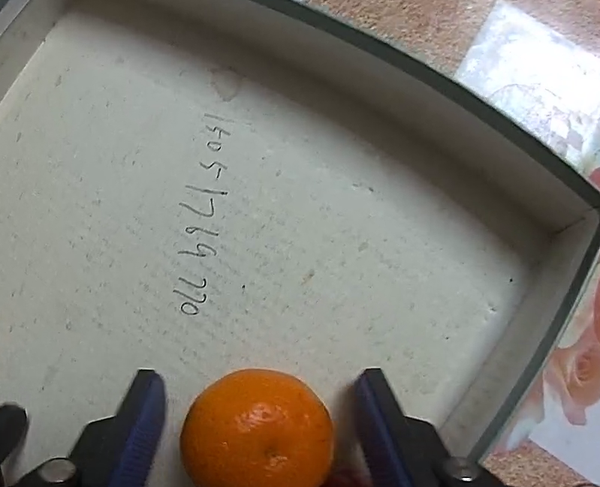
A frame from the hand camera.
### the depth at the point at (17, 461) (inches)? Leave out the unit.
5.2

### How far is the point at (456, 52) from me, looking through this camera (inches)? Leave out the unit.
5.8

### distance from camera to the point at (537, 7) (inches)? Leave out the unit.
5.7

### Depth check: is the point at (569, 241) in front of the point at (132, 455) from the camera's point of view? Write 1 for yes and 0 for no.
0

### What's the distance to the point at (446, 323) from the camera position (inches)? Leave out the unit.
5.1

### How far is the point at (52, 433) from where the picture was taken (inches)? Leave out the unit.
5.2

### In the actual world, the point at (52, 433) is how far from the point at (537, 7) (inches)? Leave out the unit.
9.3

